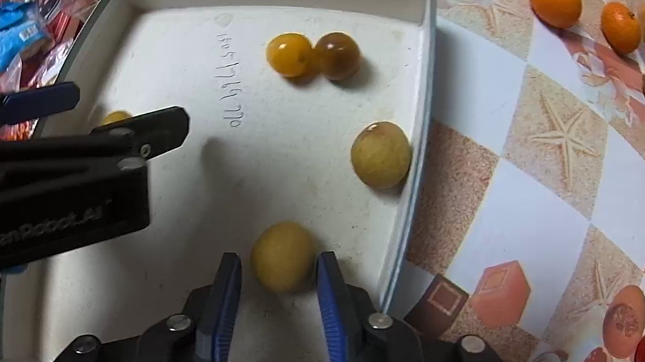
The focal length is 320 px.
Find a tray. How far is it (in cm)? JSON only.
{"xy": [265, 151], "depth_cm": 14.8}
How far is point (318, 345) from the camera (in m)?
0.123
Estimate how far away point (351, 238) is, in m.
0.130
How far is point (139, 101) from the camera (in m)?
0.176
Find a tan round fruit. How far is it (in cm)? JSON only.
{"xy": [380, 154], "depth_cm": 11.2}
